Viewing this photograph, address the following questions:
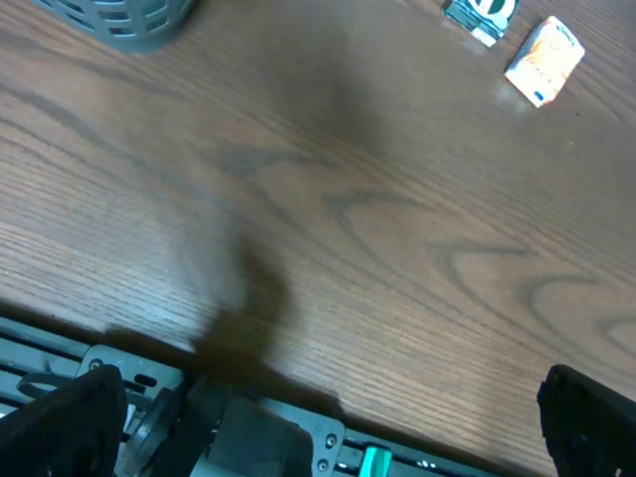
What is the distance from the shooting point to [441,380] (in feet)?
1.262

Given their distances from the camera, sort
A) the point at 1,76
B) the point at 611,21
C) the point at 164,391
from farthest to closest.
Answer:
1. the point at 611,21
2. the point at 1,76
3. the point at 164,391

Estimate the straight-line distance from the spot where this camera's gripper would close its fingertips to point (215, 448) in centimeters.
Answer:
15.5

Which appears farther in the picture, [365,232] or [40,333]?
[365,232]

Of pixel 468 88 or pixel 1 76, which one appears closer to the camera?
pixel 1 76

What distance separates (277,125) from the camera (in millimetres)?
375

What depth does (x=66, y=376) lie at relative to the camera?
303mm

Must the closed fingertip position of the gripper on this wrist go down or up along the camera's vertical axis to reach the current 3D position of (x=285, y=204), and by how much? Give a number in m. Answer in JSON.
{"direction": "up", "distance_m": 0.063}

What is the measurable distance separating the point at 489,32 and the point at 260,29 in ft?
0.734

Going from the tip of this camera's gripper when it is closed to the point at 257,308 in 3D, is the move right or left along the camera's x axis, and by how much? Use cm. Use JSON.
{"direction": "left", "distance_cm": 5.1}

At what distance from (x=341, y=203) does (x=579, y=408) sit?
309 millimetres

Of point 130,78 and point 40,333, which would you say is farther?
point 130,78

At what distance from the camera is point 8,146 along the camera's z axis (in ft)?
1.075

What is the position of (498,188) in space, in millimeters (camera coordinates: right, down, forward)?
(177, -49, 416)

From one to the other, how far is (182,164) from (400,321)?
230 mm

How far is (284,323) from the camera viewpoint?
1.180 feet

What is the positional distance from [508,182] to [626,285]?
171mm

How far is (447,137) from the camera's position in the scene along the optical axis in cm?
41.0

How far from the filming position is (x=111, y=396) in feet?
0.302

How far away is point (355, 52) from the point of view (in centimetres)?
39.8

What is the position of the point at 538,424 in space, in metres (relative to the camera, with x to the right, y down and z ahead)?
(0.210, 0.177, 0.401)

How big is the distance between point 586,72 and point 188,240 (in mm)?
447

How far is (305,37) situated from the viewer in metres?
0.389

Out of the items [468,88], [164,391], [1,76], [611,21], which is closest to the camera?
[164,391]

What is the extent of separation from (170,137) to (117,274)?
0.386 ft

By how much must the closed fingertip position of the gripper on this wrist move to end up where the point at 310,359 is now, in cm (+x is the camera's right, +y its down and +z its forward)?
(-0.8, 6.8, 26.6)

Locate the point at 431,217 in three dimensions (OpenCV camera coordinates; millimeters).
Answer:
(105, -19, 398)
